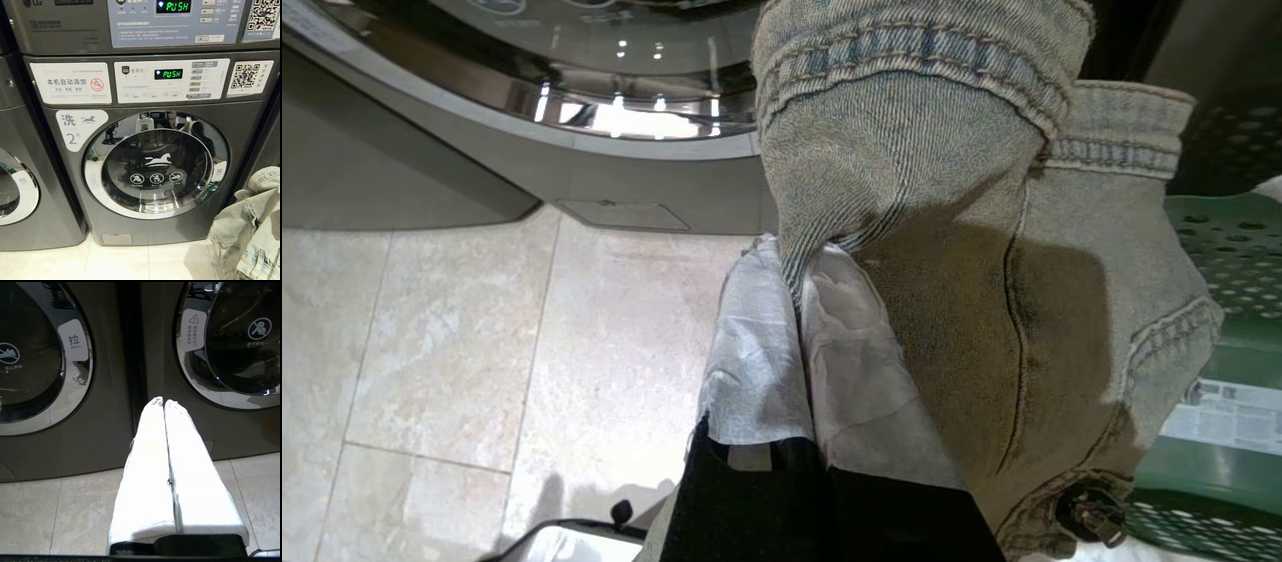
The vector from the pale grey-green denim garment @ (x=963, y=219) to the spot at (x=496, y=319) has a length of 102.2 centimetres.
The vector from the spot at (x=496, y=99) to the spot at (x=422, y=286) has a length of 64.0 centimetres.
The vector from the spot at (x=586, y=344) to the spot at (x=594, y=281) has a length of 9.6 centimetres.
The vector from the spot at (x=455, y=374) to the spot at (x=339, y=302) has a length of 29.3 centimetres.
